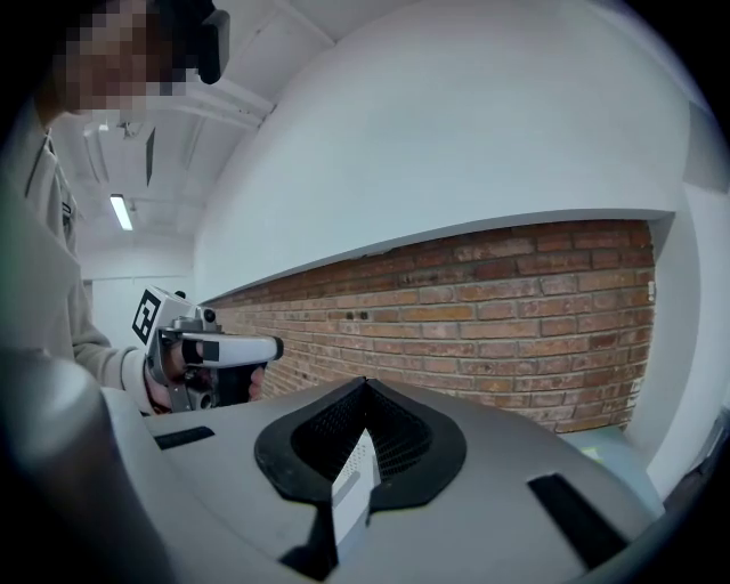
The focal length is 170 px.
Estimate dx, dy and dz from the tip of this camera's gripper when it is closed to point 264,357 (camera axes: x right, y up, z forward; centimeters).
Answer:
(-9.2, -1.0, 4.1)

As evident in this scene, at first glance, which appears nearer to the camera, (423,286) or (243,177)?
(423,286)

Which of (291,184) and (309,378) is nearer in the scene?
(291,184)

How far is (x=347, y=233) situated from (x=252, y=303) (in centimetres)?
116.1

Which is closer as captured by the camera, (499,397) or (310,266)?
(499,397)

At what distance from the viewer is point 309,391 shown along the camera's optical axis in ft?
0.288

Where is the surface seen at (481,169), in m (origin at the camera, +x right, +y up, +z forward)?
(0.271, 0.289, 0.305)

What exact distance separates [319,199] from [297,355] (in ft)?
2.738

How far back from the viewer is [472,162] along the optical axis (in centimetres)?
31.4

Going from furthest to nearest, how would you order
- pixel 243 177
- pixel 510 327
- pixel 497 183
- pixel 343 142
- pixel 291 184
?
pixel 243 177, pixel 291 184, pixel 343 142, pixel 510 327, pixel 497 183

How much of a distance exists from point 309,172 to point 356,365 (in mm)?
839

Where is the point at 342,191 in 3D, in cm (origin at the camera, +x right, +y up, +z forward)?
(-7.7, 34.0, 52.2)

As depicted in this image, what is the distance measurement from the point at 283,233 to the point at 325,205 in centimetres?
27.4

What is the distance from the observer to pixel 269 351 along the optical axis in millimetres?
151

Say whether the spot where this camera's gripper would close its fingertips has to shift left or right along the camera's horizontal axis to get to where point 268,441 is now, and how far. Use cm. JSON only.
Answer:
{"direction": "left", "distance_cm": 2.7}

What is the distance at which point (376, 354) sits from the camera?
65.0 cm

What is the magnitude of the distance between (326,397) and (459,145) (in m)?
0.554

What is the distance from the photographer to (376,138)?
0.441m

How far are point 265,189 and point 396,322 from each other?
1.004 m

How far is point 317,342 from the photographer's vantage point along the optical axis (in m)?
0.833

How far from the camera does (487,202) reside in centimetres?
31.1

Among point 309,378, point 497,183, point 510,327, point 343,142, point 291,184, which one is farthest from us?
point 309,378

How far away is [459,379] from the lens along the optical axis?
48.5cm

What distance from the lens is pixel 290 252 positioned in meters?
0.685

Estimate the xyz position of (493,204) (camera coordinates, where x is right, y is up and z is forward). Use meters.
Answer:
(0.281, 0.195, 0.304)

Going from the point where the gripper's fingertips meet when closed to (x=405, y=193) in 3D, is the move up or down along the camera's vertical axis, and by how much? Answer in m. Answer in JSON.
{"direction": "up", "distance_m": 0.317}

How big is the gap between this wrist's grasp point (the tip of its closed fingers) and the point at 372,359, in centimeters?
59.6
